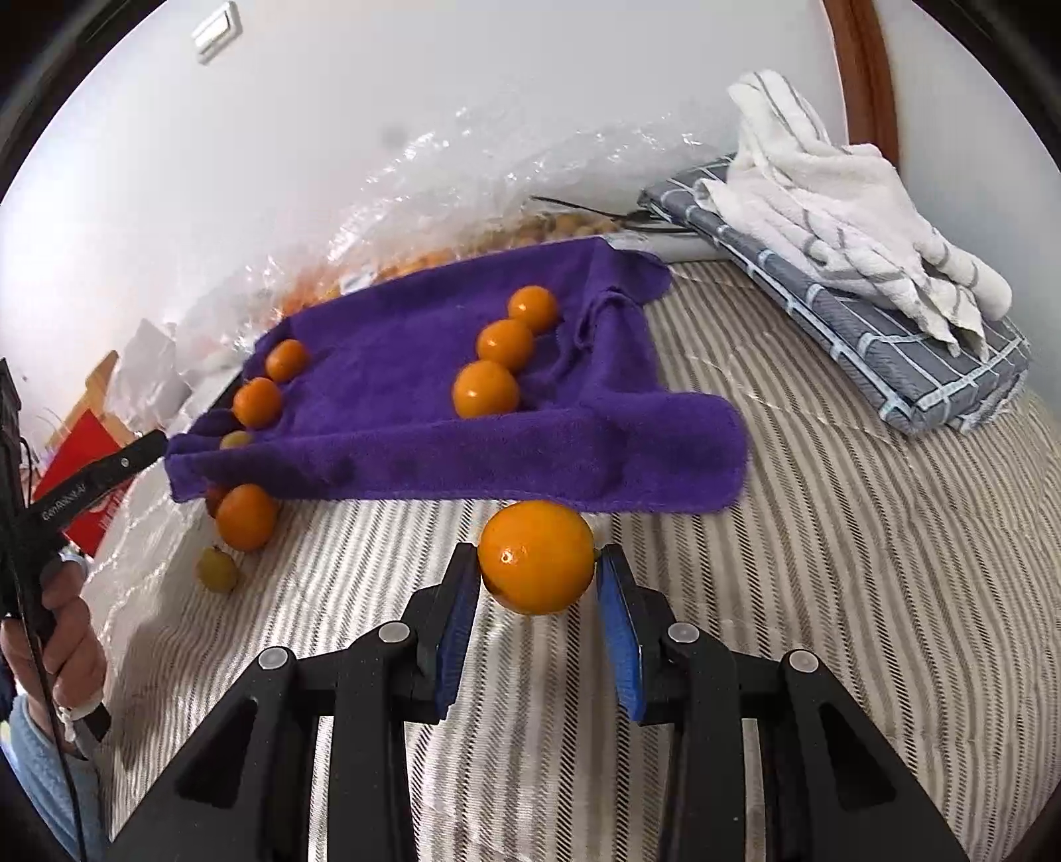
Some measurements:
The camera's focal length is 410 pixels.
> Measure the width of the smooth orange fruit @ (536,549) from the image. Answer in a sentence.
The smooth orange fruit @ (536,549) is approximately 3.2 cm in width.
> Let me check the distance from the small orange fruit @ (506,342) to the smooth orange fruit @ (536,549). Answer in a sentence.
Going straight from the small orange fruit @ (506,342) to the smooth orange fruit @ (536,549) covers 13.6 cm.
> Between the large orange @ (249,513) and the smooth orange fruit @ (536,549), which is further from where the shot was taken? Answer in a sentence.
Comparing the large orange @ (249,513) and the smooth orange fruit @ (536,549), the more distant object is the large orange.
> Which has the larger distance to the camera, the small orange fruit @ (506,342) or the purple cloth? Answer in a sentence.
Seen from the camera, of the small orange fruit @ (506,342) and the purple cloth the further one is the purple cloth.
